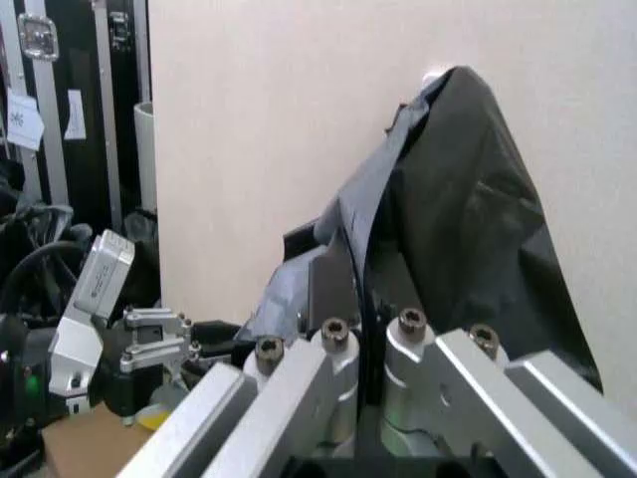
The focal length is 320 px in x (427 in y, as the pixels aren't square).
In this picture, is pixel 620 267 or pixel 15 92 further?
pixel 15 92

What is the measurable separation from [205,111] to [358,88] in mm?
316

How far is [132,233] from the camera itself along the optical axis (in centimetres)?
92.8

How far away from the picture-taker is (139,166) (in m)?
1.11

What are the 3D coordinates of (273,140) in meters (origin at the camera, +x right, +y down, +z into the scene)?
(-0.066, -0.115, 0.499)

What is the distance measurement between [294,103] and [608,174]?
35.4 centimetres

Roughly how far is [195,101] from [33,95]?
0.62m

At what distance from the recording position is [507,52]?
0.30 meters

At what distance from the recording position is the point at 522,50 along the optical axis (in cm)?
29.4

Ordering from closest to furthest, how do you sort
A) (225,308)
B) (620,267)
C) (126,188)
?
(620,267) → (225,308) → (126,188)

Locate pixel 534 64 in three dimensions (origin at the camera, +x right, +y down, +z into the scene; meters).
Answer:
(0.197, -0.120, 0.290)

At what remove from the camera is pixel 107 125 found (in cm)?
101.4

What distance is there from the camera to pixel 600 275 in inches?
11.26

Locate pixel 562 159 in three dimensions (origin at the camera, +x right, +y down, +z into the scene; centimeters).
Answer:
(22.2, -5.5, 28.9)

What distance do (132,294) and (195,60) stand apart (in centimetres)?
56.5

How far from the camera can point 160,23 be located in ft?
2.04

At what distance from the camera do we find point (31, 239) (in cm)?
70.0

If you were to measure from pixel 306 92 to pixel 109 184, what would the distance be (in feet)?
2.97

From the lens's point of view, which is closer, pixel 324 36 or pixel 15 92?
pixel 324 36

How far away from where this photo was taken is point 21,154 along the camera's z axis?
2.923 feet

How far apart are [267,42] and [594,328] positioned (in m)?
0.47

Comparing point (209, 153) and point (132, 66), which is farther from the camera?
point (132, 66)

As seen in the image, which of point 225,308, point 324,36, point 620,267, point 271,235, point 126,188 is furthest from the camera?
point 126,188
